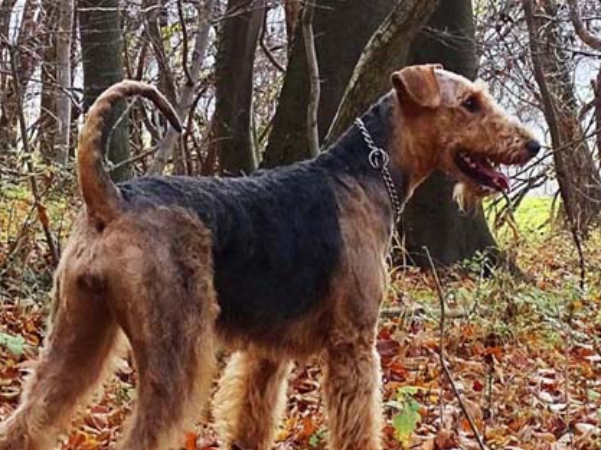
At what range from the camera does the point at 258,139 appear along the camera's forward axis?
11.8m

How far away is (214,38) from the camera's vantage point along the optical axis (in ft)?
41.8

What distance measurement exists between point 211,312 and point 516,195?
843 cm

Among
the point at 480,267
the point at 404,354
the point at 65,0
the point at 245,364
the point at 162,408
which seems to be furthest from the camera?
the point at 65,0

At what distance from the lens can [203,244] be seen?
153 inches

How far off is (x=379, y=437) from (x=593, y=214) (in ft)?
34.6

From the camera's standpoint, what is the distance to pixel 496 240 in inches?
425

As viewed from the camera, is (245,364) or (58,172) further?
(58,172)

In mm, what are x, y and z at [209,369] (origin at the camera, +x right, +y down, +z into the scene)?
(-364, 581, 3902)

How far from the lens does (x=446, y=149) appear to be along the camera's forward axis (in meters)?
4.91

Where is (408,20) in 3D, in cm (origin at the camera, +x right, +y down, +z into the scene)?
(74, -141, 685)

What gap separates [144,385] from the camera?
3.72 metres

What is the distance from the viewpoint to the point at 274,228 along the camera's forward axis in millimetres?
4216

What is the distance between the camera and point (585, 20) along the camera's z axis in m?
12.3

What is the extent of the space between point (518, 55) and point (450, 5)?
2519 mm

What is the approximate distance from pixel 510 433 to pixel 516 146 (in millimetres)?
1480

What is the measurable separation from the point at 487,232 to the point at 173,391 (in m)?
6.53

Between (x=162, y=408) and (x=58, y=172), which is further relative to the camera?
(x=58, y=172)

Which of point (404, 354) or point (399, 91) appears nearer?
point (399, 91)

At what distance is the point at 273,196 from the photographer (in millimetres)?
4306

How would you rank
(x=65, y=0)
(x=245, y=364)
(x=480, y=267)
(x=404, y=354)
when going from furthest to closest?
1. (x=65, y=0)
2. (x=480, y=267)
3. (x=404, y=354)
4. (x=245, y=364)

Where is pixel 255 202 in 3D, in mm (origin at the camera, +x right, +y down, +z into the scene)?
(-193, -96, 4219)

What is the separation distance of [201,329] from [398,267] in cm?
483
